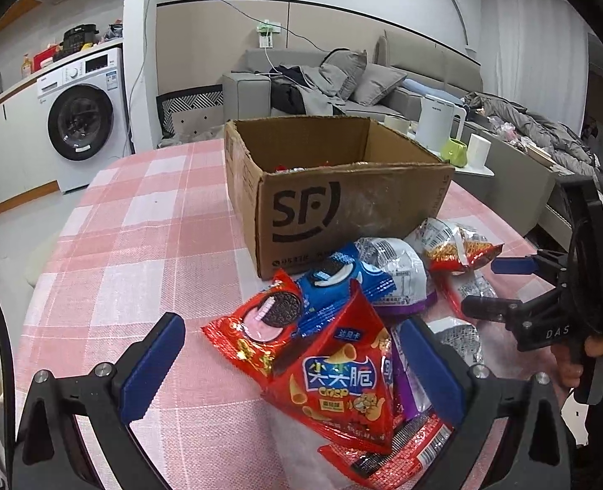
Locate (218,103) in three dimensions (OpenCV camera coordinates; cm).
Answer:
(-86.9, -150.3, 232.8)

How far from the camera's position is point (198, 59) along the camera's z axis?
201.6cm

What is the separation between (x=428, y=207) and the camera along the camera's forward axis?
0.298 m

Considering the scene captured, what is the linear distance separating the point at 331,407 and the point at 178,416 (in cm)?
12.5

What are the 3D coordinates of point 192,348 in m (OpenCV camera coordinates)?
(-0.098, 0.095, 0.207)

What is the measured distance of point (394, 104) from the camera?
7.423 ft

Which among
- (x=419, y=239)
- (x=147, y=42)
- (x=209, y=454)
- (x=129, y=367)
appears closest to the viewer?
(x=129, y=367)

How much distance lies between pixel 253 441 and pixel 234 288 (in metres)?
0.159

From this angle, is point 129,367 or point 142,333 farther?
point 142,333

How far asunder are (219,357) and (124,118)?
207.4 centimetres

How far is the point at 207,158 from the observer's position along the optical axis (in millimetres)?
539

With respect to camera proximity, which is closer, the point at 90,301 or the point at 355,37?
the point at 90,301

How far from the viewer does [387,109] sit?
2192 millimetres

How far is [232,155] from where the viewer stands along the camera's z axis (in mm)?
298

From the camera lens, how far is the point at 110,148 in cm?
150.3

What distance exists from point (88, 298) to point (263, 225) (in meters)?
0.233

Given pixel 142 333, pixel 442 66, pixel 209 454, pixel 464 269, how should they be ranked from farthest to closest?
1. pixel 442 66
2. pixel 464 269
3. pixel 142 333
4. pixel 209 454

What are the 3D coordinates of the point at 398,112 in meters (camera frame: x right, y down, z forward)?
(0.971, -1.302, 2.182)

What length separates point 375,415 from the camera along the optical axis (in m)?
0.128

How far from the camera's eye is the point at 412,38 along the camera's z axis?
241.5cm

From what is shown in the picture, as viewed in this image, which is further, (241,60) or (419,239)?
(241,60)

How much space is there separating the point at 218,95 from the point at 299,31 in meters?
1.202

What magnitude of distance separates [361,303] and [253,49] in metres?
2.859
